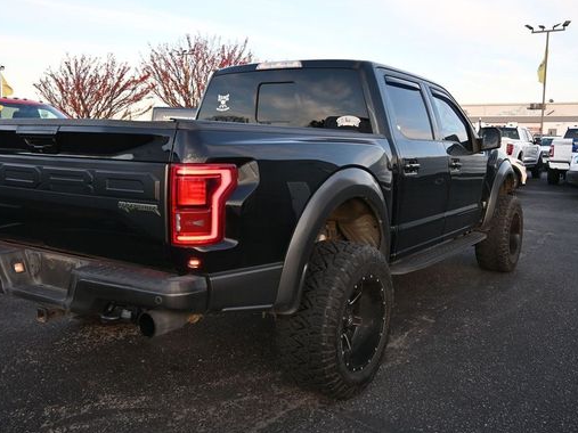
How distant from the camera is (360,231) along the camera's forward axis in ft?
11.0

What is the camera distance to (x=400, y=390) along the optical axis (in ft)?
9.75

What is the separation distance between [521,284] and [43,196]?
14.3ft

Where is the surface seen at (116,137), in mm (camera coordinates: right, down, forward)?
(-749, -347, 2345)

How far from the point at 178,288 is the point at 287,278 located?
0.57 metres

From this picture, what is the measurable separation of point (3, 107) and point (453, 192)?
7826 mm

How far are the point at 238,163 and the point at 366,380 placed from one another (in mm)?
1450

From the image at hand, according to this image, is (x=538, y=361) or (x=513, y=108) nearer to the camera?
(x=538, y=361)

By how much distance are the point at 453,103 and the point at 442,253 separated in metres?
1.52

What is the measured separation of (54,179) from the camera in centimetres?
255

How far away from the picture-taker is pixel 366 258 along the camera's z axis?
113 inches

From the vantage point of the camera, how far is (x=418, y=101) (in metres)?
4.06

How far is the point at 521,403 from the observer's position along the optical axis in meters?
2.81

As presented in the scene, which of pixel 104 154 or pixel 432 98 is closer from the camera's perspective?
pixel 104 154

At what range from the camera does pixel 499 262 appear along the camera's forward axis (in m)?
5.32

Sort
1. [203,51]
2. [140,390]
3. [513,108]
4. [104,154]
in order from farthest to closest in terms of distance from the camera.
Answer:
[513,108]
[203,51]
[140,390]
[104,154]

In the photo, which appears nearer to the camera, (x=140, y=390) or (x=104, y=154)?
(x=104, y=154)

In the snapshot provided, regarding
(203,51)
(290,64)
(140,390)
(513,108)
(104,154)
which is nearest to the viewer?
(104,154)

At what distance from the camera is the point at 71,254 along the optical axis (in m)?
2.68

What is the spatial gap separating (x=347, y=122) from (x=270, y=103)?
2.14 ft

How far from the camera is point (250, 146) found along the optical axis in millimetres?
2353

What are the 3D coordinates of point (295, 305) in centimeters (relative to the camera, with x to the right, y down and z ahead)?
(3, 44, 262)

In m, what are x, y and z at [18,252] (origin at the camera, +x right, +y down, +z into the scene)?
(-1.37, 0.18, 2.79)
